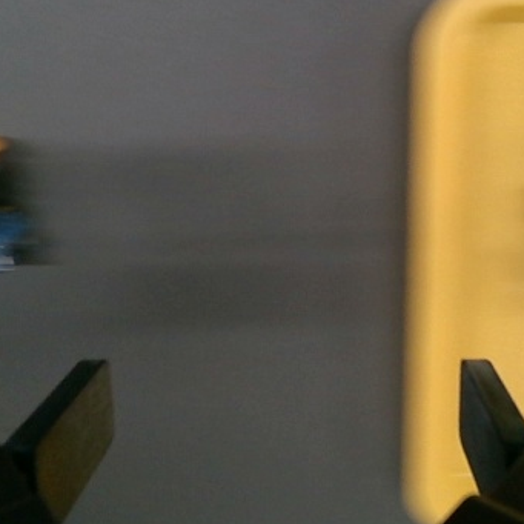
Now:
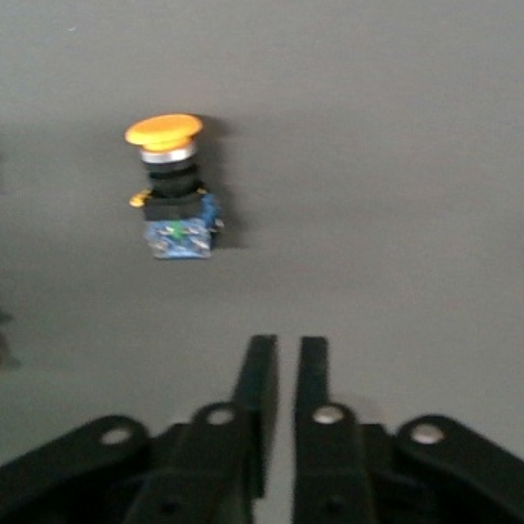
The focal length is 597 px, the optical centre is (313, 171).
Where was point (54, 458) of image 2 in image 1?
on the gripper
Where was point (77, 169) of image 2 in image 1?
out of view
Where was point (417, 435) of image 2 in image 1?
on the gripper
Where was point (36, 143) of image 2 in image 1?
out of view
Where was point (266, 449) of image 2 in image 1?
on the gripper
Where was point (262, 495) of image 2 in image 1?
on the gripper
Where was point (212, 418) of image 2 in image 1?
on the gripper
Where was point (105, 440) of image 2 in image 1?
on the gripper
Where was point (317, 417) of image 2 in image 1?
on the gripper
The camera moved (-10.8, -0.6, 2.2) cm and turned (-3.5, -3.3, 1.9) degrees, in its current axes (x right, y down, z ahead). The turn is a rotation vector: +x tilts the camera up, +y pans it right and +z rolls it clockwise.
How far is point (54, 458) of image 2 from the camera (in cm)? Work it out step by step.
Same point in image 1: it moves with the camera, so can't triangulate
Estimated depth ≈ 10.4 cm
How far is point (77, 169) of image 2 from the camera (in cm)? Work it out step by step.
Same point in image 1: out of view, so can't triangulate
Estimated depth ≈ 36.5 cm
